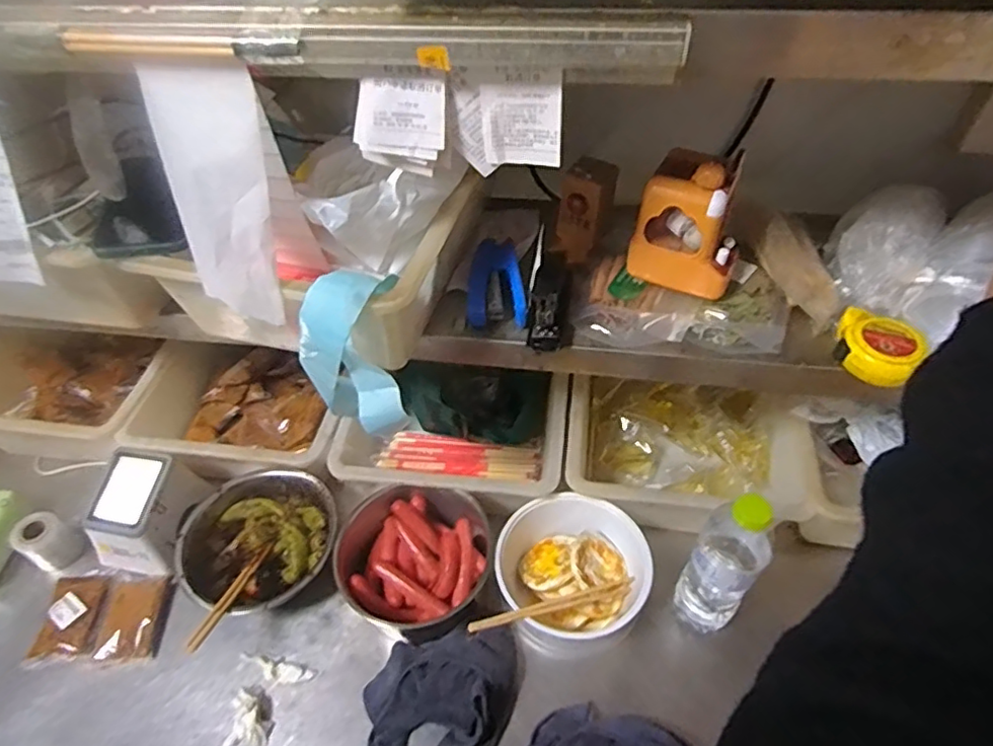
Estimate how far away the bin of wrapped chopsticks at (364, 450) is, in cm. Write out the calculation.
Edges: (330, 475), (566, 424)
True size ≈ 31.9 cm
Apparent size = √((566 - 330)² + (475 - 424)²) = 241 px
Focal length ≈ 610 px
Distance from the camera = focal length × true size / apparent size = 610 × 31.9 / 241 = 80.7 cm
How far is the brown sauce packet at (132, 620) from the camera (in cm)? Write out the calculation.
Edges: (144, 578), (121, 662)
True size ≈ 10.2 cm
Apparent size = √((144 - 121)² + (662 - 578)²) = 87 px
Distance from the camera = focal length × true size / apparent size = 610 × 10.2 / 87 = 71.5 cm
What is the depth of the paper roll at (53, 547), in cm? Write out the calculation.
Edges: (19, 520), (78, 561)
True size ≈ 9.0 cm
Apparent size = √((78 - 19)² + (561 - 520)²) = 72 px
Distance from the camera = focal length × true size / apparent size = 610 × 9.0 / 72 = 76.2 cm
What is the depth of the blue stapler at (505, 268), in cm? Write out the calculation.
Edges: (484, 240), (484, 327)
True size ≈ 9.0 cm
Apparent size = 327 - 240 = 87 px
Distance from the camera = focal length × true size / apparent size = 610 × 9.0 / 87 = 63.1 cm
